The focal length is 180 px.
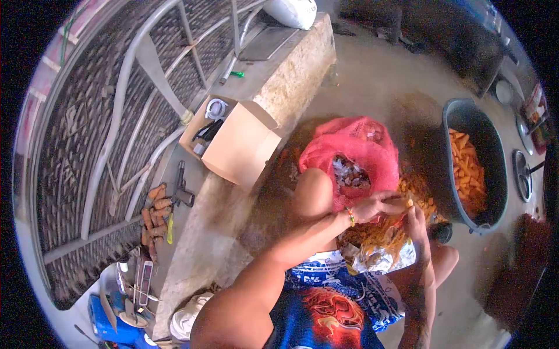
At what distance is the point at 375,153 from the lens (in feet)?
2.10

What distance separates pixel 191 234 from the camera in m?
0.70

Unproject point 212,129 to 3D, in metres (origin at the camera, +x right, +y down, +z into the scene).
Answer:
(-0.319, -0.230, 0.700)

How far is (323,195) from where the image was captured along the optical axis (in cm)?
49.0

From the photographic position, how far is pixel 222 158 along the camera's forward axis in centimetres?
61.3

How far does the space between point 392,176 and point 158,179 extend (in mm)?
1039

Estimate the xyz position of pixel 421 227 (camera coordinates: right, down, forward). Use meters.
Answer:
(0.361, 0.119, 0.363)

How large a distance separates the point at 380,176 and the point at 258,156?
1.661 ft

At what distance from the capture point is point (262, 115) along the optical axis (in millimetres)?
675

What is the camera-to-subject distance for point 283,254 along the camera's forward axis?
386 millimetres

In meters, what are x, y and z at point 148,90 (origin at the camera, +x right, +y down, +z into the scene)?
(-0.423, -0.284, 0.365)

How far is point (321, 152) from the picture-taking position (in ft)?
2.35

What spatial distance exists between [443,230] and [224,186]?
1201 mm

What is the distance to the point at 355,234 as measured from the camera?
77.5 centimetres

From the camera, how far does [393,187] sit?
633mm

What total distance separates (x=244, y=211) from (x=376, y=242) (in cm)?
70.0
